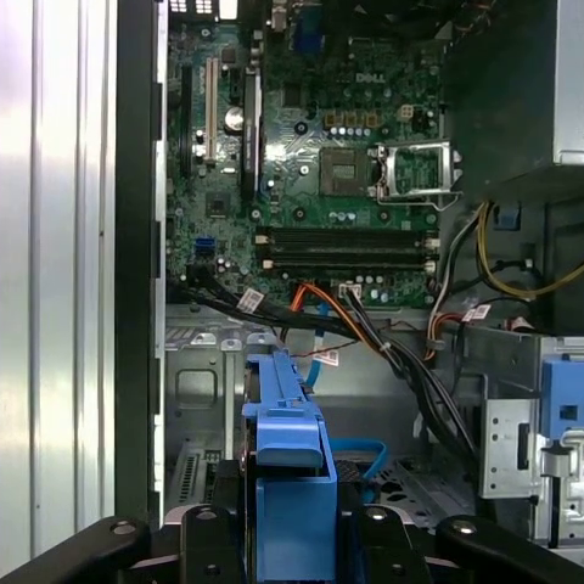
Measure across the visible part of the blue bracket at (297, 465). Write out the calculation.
Actual size ≈ 2.1 cm
Opposite edges: (258, 469), (333, 463)
Size in pixels = √((333 − 258)² + (469 − 463)²) = 75 px
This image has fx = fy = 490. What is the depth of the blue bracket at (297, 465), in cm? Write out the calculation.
Distance = focal length × actual size ÷ size in pixels = 490 × 2.1 ÷ 75 = 13.7 cm
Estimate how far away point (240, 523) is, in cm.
12.3
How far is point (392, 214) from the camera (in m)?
0.427
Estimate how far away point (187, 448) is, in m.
0.432
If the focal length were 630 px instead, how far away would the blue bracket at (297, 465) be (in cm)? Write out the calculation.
Distance = focal length × actual size ÷ size in pixels = 630 × 2.1 ÷ 75 = 17.6 cm
